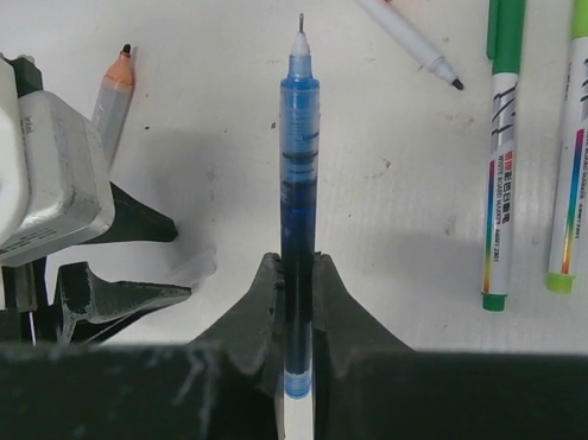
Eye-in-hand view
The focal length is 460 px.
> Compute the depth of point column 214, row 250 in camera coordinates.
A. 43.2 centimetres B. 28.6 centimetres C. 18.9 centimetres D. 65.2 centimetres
B
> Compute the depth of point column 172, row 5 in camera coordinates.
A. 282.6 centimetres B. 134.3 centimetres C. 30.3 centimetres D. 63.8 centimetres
C
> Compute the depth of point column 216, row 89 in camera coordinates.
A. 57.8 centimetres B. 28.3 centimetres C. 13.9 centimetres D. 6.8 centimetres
B
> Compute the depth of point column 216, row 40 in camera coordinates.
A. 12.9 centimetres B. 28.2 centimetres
B
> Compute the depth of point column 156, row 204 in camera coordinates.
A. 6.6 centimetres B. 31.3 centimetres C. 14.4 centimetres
B
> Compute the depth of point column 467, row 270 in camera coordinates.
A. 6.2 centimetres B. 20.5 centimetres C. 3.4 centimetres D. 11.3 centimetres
B
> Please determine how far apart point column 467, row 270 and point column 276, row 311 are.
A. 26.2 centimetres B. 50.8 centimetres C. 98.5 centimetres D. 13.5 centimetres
D
